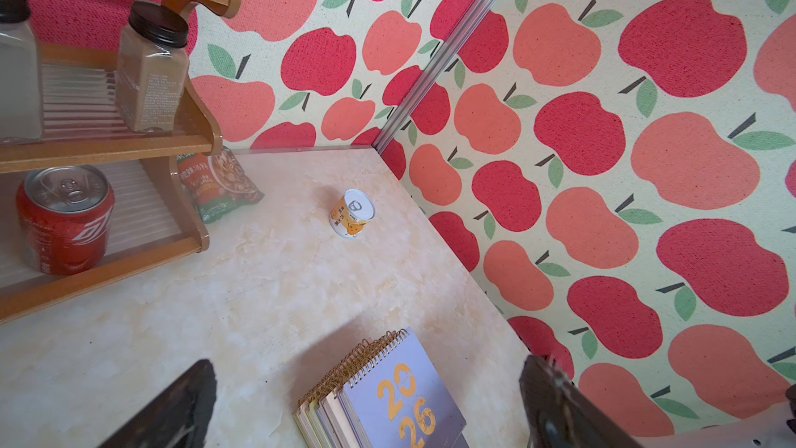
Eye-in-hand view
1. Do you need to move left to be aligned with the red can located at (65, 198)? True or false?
True
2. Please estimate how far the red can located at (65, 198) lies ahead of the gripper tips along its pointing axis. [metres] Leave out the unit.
0.171
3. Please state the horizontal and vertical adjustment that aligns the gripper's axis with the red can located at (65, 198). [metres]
0.257 left / 0.027 down
